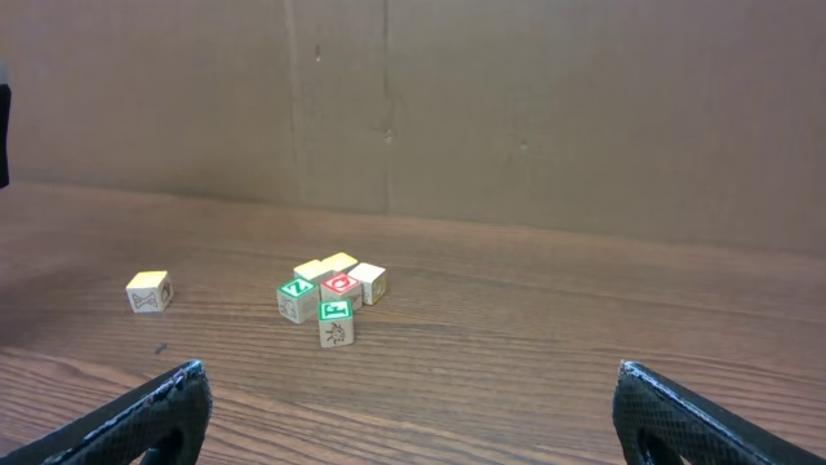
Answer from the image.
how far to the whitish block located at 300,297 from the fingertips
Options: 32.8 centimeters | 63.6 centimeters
32.8 centimeters
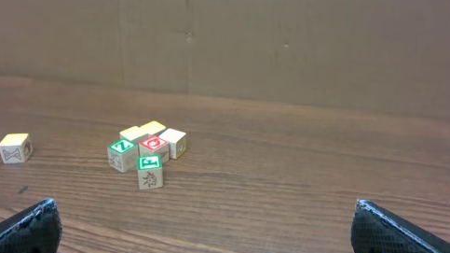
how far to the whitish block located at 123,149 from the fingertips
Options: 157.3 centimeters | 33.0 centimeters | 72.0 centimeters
33.0 centimeters
